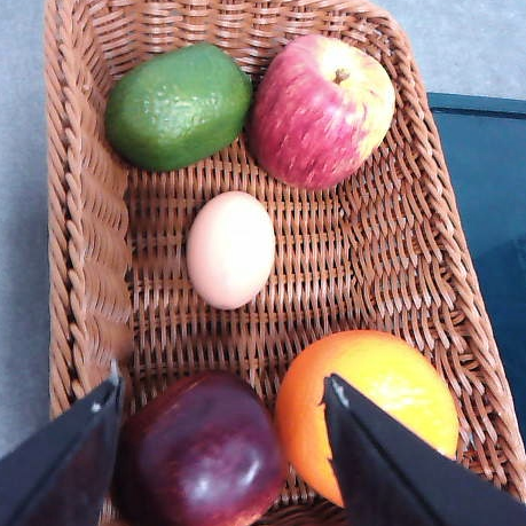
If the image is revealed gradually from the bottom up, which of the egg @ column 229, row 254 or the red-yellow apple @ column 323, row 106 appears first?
The egg.

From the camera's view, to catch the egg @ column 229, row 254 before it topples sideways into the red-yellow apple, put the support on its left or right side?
Right.

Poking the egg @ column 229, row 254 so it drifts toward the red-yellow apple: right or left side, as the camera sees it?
Left.

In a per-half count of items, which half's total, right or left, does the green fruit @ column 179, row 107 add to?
Left.

